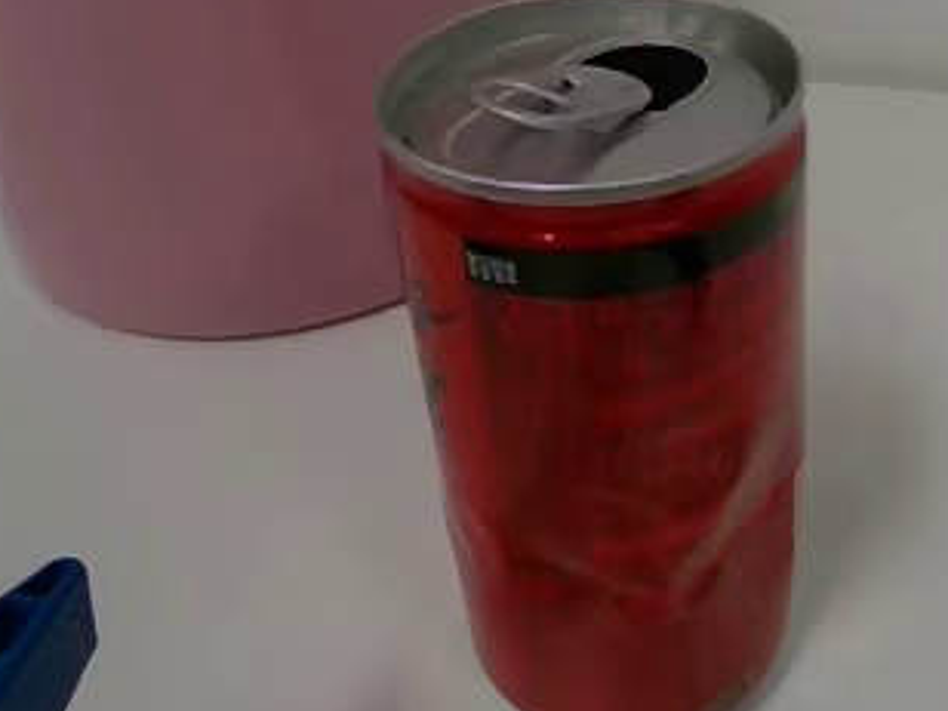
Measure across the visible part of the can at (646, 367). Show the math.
Actual span ~ 5.2 cm
Opposite edges: (420, 367), (804, 367)
Span in the image = 804 - 420 = 384 px
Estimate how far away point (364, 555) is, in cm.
22.2
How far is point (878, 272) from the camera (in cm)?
28.0
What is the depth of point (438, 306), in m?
0.146
